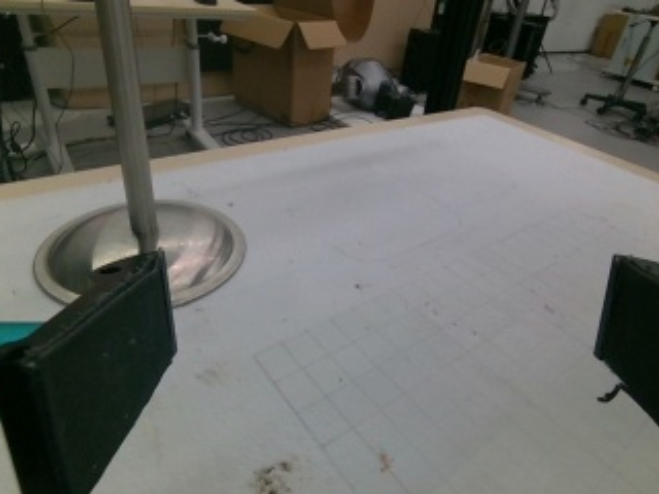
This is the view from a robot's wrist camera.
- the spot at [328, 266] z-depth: 35.5 centimetres
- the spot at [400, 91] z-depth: 255.7 centimetres
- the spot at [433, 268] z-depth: 36.6 centimetres
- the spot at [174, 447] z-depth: 22.0 centimetres
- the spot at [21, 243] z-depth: 34.3 centimetres
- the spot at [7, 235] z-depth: 34.9 centimetres
